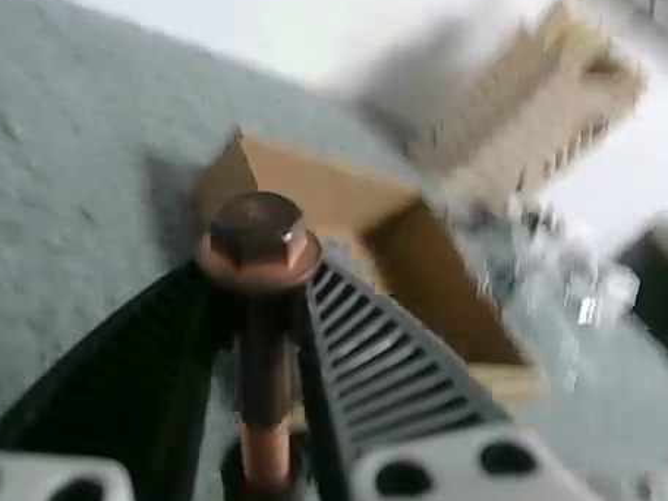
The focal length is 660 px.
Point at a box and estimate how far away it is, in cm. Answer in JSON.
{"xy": [390, 227], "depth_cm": 45.1}
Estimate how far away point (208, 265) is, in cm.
12.0
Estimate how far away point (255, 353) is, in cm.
12.0
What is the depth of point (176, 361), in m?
0.098
